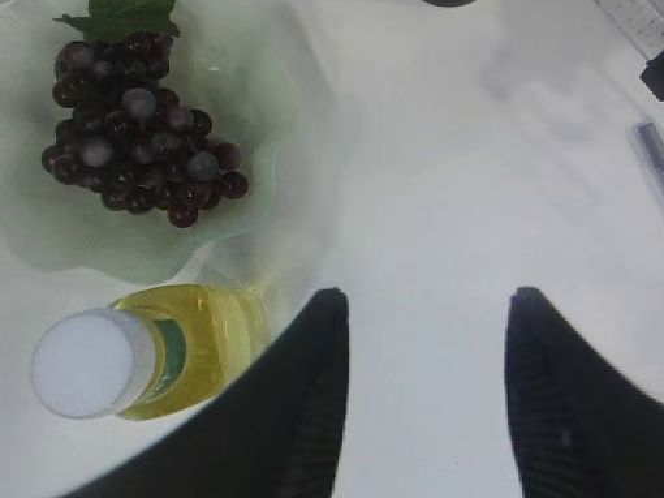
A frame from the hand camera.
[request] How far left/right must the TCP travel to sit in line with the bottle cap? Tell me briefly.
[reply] That's 0.123 m to the left.
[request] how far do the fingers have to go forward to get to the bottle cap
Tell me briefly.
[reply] I'd say 0.097 m.
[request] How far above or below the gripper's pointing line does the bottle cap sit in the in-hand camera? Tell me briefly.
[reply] I'd say 0.082 m down.
